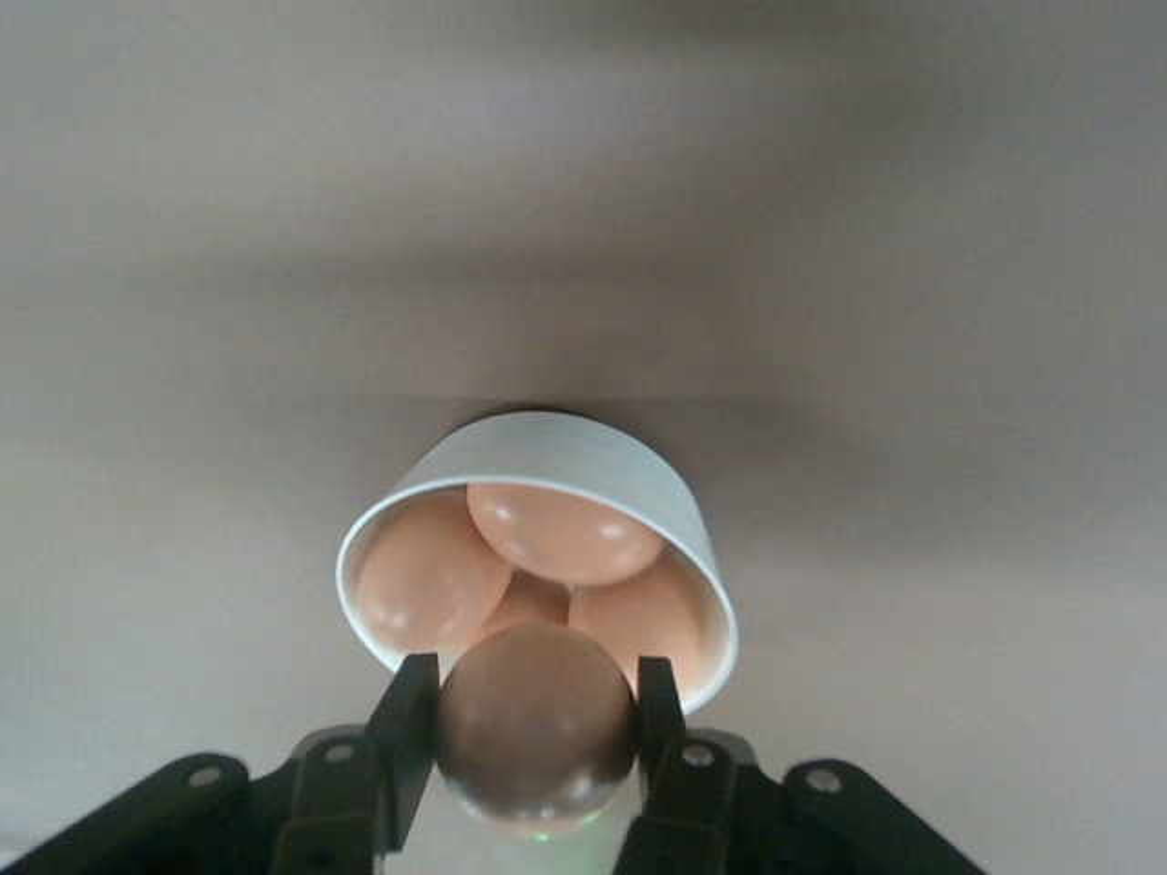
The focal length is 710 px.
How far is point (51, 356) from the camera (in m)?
0.231
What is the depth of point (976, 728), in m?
0.287
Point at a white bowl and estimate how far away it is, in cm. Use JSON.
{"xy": [546, 442], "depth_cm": 19.1}
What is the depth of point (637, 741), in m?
0.144
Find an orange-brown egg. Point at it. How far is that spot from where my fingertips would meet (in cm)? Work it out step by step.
Where the fingertips would meet: at (541, 697), depth ≈ 16.4 cm
Orange-brown egg: at (535, 720), depth ≈ 13.5 cm
Forward = object depth - fingertip depth = 13.5 - 16.4 = -2.9 cm
Right of the fingertips ≈ 0.1 cm
Down from the fingertips ≈ -0.6 cm
Straight-line distance = √(forward² + right² + down²) = √((-2.9)² + 0.1² + (-0.6)²) = 3.0 cm
